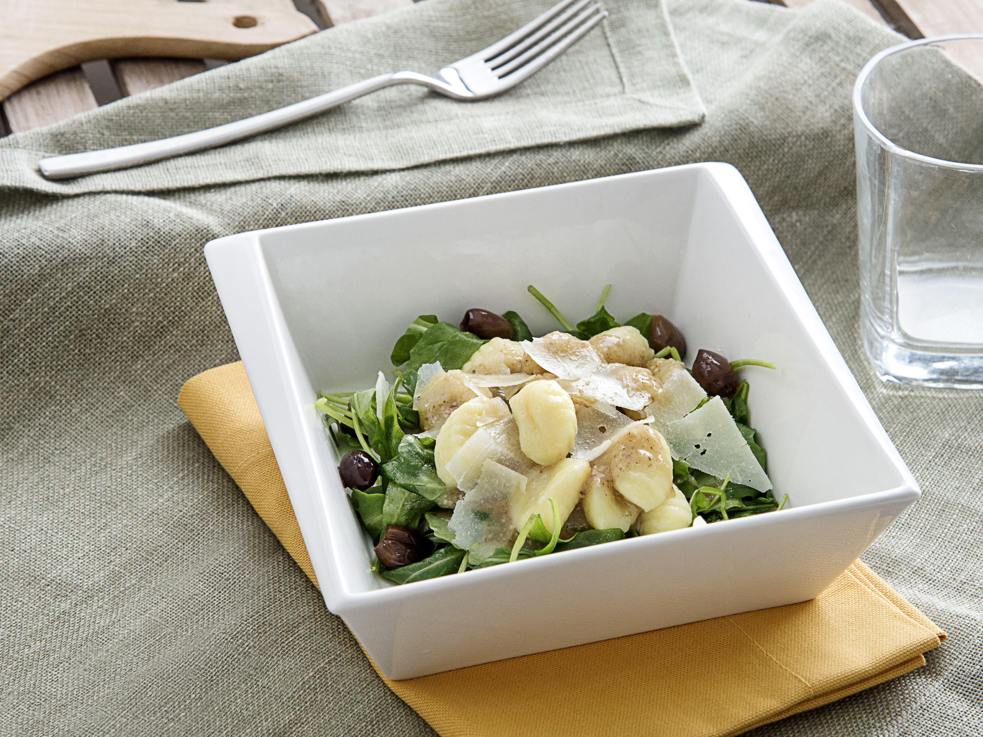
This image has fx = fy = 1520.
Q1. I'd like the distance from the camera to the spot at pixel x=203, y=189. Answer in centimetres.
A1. approximately 57.3 centimetres

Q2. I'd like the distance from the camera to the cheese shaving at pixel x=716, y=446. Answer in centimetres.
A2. approximately 45.7 centimetres

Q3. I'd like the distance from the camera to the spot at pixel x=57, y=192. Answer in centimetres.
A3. approximately 55.8 centimetres

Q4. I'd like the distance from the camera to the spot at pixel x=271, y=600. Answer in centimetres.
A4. approximately 46.8 centimetres

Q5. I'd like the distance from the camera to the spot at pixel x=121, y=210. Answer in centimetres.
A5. approximately 55.6 centimetres

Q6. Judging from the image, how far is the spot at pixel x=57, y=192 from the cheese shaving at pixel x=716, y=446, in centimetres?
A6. approximately 26.7 centimetres

